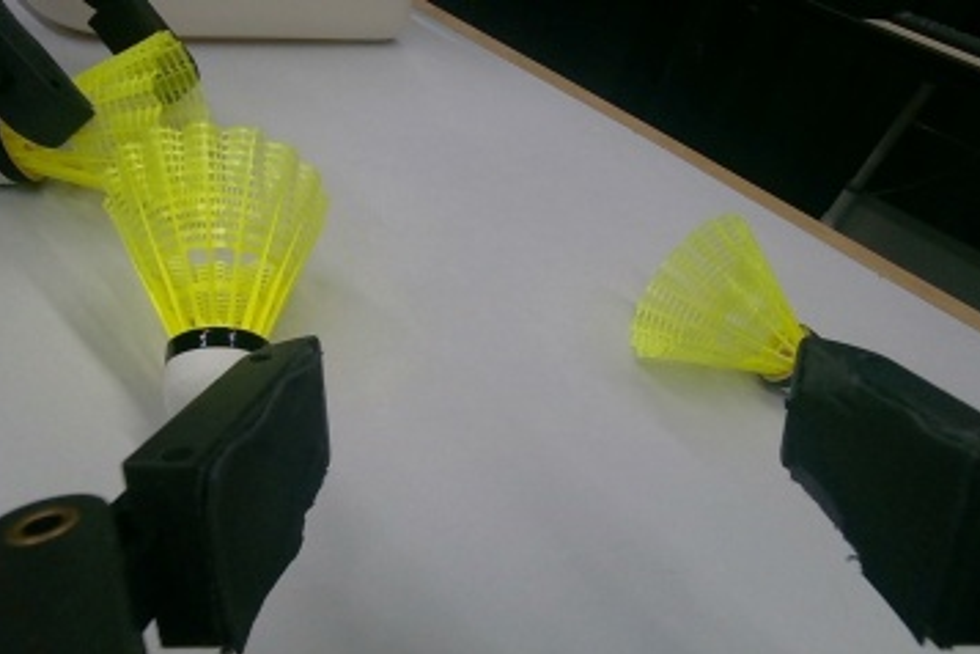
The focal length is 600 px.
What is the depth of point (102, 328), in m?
0.178
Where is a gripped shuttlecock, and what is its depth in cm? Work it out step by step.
Location: (215, 201)
Endpoints: (141, 277), (322, 222)
Span in pixels = sqrt((322 - 141)**2 + (277 - 222)**2) = 189 px
Physical span ~ 5.5 cm
Depth = focal length * physical span / span in pixels = 600 * 5.5 / 189 = 17.5 cm
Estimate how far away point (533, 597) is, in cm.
15.4
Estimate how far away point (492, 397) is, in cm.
20.4
